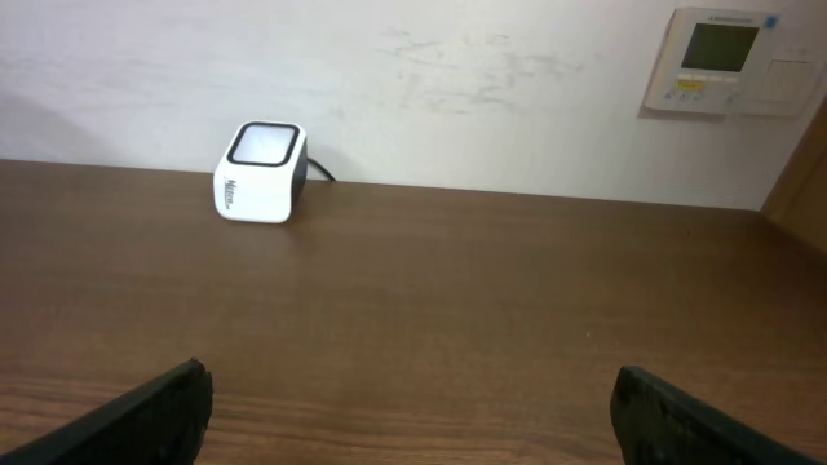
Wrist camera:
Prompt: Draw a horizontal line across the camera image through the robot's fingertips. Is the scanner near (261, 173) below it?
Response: no

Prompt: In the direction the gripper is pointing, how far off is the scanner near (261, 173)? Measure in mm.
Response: 388

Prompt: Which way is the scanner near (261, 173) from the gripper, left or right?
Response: left

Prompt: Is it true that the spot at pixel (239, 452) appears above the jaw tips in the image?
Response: no

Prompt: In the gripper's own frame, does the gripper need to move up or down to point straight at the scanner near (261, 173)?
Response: down

